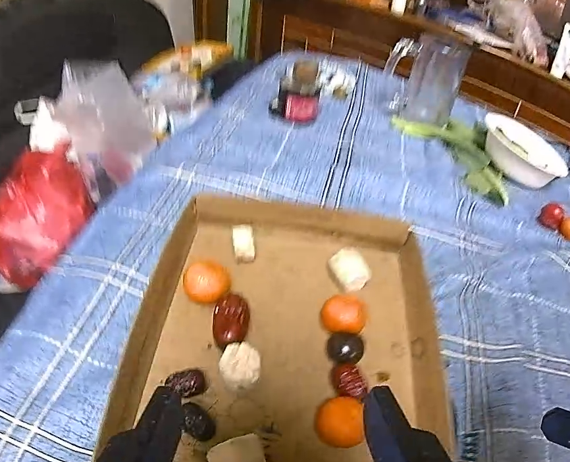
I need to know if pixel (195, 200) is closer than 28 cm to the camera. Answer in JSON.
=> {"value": false}
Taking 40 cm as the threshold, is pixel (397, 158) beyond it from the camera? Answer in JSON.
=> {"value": true}
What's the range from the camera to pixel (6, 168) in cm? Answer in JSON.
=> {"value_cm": 84.9}
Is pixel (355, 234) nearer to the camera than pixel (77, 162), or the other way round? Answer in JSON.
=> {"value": "pixel (355, 234)"}
